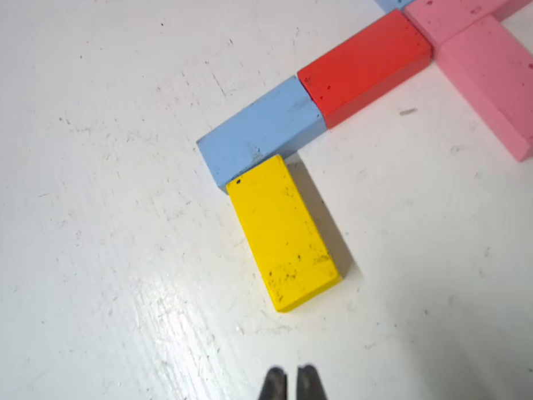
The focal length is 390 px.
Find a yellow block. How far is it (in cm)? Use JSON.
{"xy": [283, 240], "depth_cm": 16.9}
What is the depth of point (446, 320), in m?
0.158
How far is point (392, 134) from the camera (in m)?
0.191
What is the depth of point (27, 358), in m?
0.194
